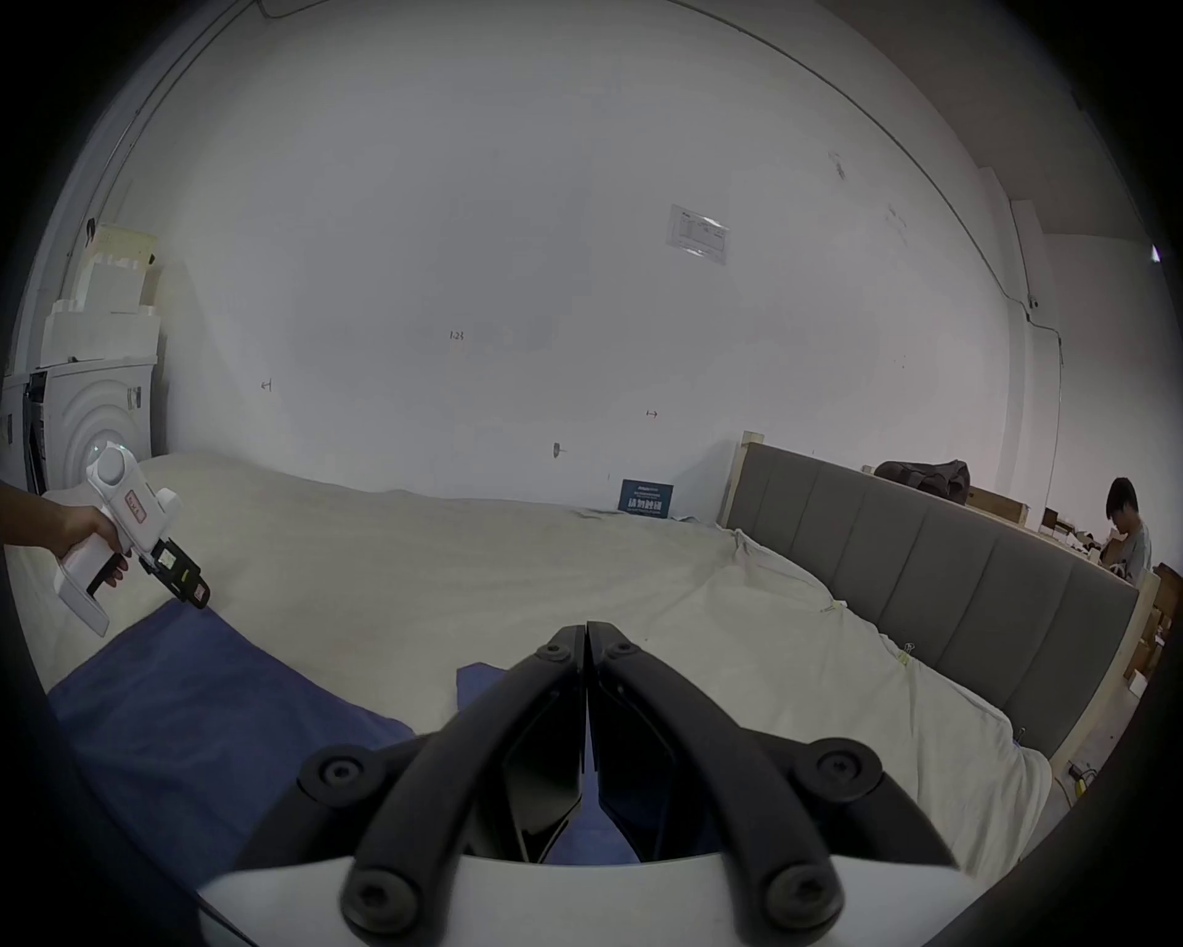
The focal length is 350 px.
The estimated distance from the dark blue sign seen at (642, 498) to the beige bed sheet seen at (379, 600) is 0.841 m.
